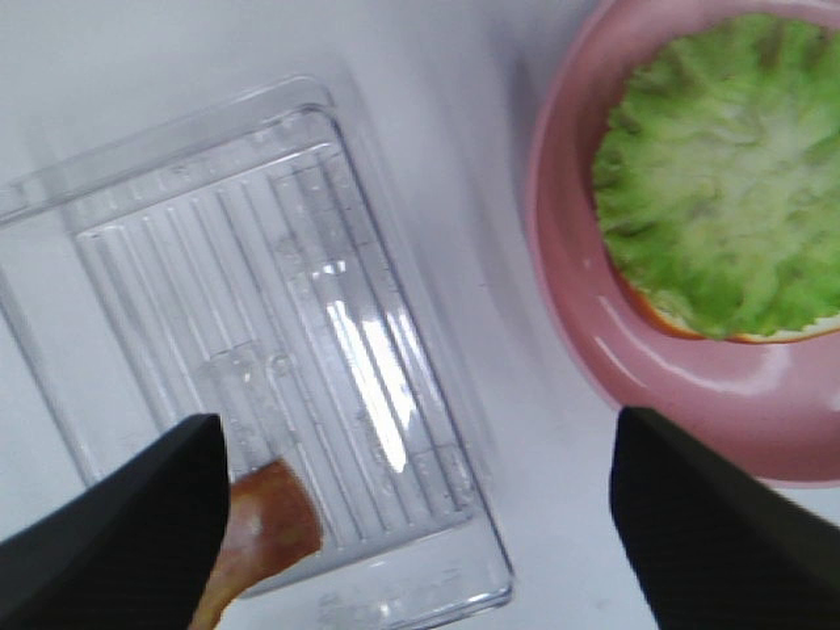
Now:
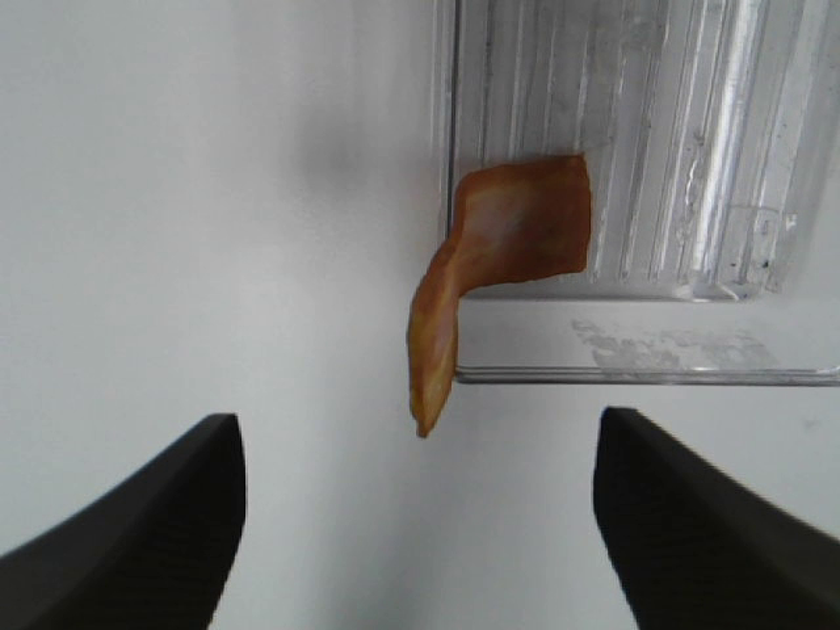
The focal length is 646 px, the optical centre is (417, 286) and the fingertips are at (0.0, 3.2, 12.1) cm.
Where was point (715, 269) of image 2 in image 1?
[434, 505]
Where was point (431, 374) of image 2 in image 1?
out of view
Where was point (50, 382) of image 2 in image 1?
out of view
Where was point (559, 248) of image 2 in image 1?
[294, 537]
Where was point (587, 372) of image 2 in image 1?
out of view
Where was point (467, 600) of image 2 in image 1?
out of view
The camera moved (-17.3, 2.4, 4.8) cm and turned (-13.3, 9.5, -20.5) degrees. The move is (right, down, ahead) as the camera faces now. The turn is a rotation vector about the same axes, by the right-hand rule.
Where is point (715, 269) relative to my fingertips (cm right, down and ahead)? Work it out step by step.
In image 1: (434, 505)
Lens distortion: small
Without the rotation = (434, 505) rotated by (13.3, -9.5, 20.5) degrees = (280, 326)
Shift in x = 280 - 715 = -435 px
Pixels from centre = 280 - 417 = -137 px
Depth = (focal length * move right - pixels from centre * move ahead) / shift = (646 * (-17.3) - (-137) * 4.8) / (-435) = (-11175.8 - (-657.6)) / (-435) = -10518.2 / (-435) = 24.2 cm
Right of the camera = (x - centre x) * depth / focal length = (715 - 417) * 24.2 / 646 = 11.2 cm
Down from the camera = (y - centre y) * depth / focal length = (269 - 286) * 24.2 / 646 = -0.6 cm
Offset = (right, down, depth) - fingertips = (11.2, -0.6, 24.2) - (0.0, 3.2, 12.1) = (11.2, -3.8, 12.1) cm
Is that point where the fingertips would close? no
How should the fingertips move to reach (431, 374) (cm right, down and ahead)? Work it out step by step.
In image 1: out of view, so can't triangulate
Estimated depth ≈ 15.7 cm
Right of the camera = (x - centre x) * depth / focal length = (431 - 417) * 15.7 / 646 = 0.3 cm
Down from the camera = (y - centre y) * depth / focal length = (374 - 286) * 15.7 / 646 = 2.1 cm
Offset = (right, down, depth) - fingertips = (0.3, 2.1, 15.7) - (0.0, 3.2, 12.1) = (0.3, -1.1, 3.6) cm
Is that point where the fingertips would close? no
